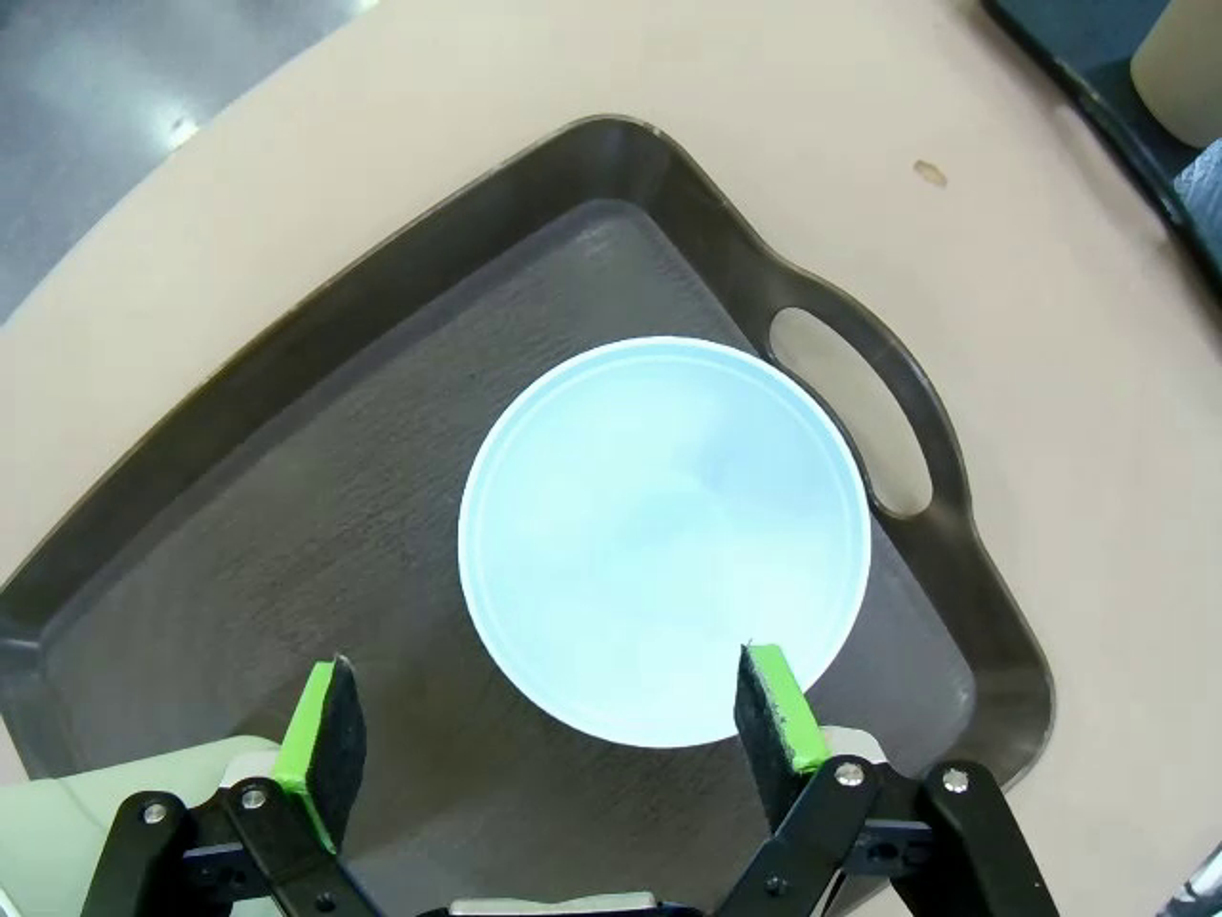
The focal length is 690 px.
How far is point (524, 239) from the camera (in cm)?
25.6
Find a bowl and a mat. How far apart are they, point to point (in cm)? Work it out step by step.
Bowl: pixel (667, 537), depth ≈ 19.1 cm
Mat: pixel (289, 554), depth ≈ 24.5 cm
Offset in the image plane ≈ 13.7 cm
Depth offset = 24.5 - 19.1 = 5.4 cm
Distance = √(offset in the image plane² + depth offset²) = √(13.7² + 5.4²) = 14.7 cm
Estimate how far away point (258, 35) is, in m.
1.181
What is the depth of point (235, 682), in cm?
24.0
